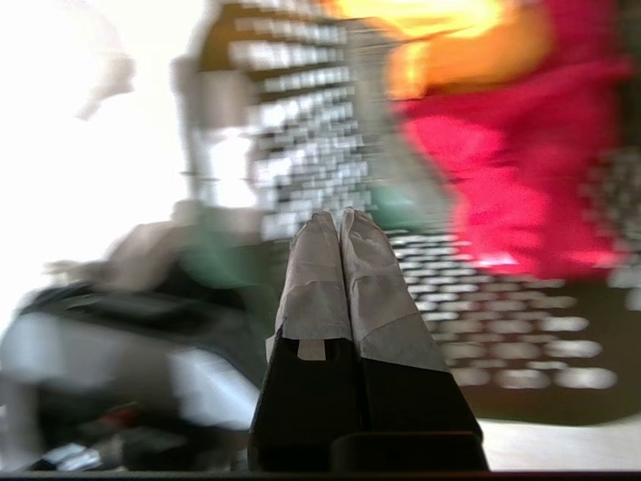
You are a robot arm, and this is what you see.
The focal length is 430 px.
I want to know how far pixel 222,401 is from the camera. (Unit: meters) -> 0.434 m
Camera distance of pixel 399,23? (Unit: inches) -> 15.2 in
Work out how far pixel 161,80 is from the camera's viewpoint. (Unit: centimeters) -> 59.4 cm
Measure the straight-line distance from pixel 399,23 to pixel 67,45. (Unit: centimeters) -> 50.1 cm
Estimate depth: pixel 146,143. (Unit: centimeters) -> 63.5 cm
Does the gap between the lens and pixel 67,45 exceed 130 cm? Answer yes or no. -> no
